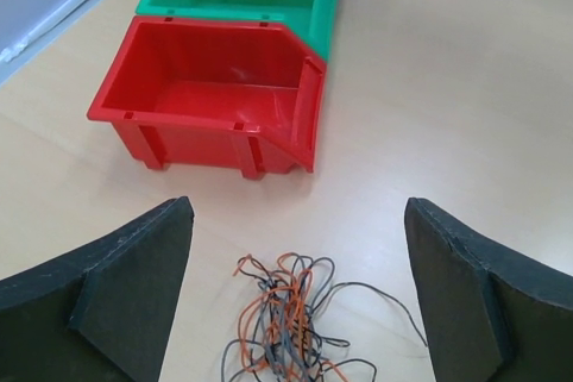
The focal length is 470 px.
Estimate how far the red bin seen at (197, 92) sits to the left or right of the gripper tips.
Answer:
Looks like 113 mm left.
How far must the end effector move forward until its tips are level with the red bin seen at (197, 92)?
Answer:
The red bin seen at (197, 92) is 266 mm ahead.
